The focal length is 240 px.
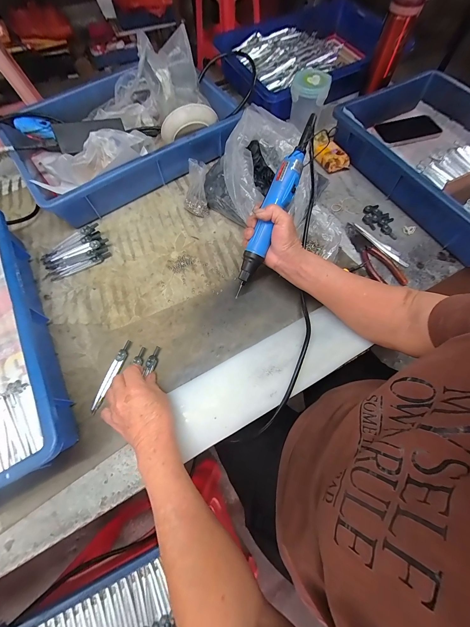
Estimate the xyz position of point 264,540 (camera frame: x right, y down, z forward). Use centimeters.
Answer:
(4.4, 33.7, 35.9)

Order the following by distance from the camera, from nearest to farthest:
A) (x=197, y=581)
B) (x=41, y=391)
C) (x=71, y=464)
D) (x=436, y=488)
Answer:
1. (x=436, y=488)
2. (x=197, y=581)
3. (x=41, y=391)
4. (x=71, y=464)

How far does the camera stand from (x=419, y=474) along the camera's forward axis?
0.193 metres

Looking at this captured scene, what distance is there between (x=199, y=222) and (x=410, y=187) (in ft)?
1.272

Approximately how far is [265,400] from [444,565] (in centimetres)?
22.5

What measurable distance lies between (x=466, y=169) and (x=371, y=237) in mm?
223

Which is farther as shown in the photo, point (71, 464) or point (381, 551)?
point (71, 464)

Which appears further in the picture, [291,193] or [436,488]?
[291,193]

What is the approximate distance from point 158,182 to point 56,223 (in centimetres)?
22.0

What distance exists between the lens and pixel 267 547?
357mm

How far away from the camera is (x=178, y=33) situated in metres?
0.464

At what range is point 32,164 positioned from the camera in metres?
0.538

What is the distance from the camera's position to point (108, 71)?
1.693 meters

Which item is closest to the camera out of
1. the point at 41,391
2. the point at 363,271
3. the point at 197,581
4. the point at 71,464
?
the point at 197,581

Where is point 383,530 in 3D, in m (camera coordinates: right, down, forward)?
(0.114, 0.166, 0.183)

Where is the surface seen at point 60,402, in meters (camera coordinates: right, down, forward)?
(-0.231, 0.118, 0.328)

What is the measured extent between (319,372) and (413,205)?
36.1 cm

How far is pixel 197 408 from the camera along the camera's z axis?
348mm

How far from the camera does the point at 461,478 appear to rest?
0.165 meters

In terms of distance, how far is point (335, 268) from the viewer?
0.355 metres

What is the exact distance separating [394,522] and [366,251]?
0.394 meters

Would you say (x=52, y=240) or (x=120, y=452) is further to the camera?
(x=52, y=240)

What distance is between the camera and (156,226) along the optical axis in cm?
49.5
